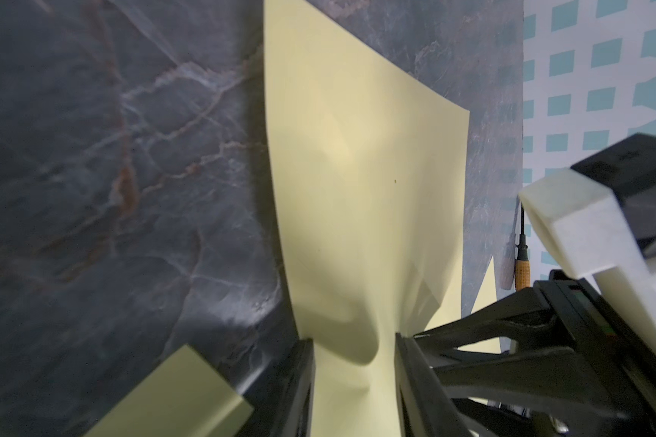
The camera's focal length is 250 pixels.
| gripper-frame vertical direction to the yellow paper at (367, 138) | up |
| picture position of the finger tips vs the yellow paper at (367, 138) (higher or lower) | lower |
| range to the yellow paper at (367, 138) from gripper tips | 82 mm |
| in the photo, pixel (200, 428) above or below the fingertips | below |
